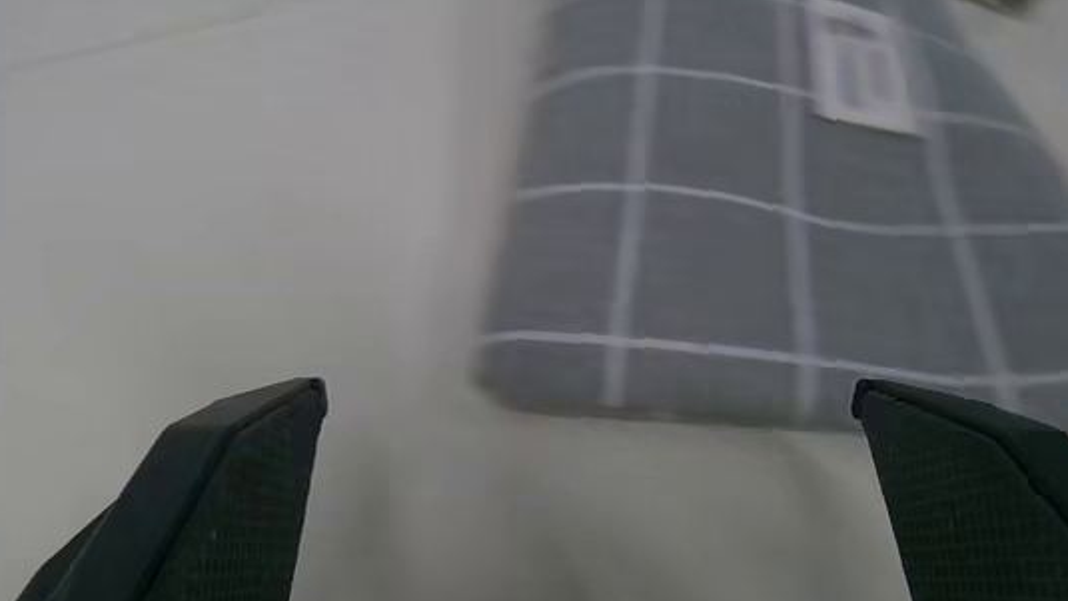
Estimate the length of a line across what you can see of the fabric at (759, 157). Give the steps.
Physical size ≈ 12.7 cm
Edge pixels: (525, 143), (1065, 176)
Size in pixels = √((1065 - 525)² + (176 - 143)²) = 541 px
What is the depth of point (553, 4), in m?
0.222
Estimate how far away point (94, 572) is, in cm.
6.0
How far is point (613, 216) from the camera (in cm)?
16.6
